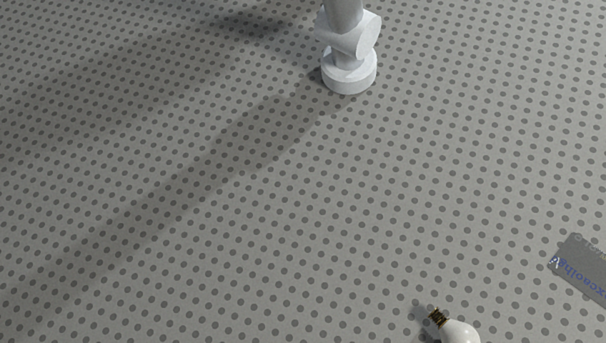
Along the viewing direction, how far away is the spot at (375, 7)?
A: 43.0 in
B: 63.9 in
C: 28.9 in

C

Which one's further back, the spot at (563, 254) or the spot at (379, 53)?
A: the spot at (563, 254)
B: the spot at (379, 53)

B

Of the two, the spot at (317, 46) and the spot at (592, 246), which one is farther back?
A: the spot at (317, 46)
B: the spot at (592, 246)

A

What's the z-distance of the bulb at (453, 329) from the camera?
A: 19.4 in
B: 28.6 in
C: 13.2 in

A

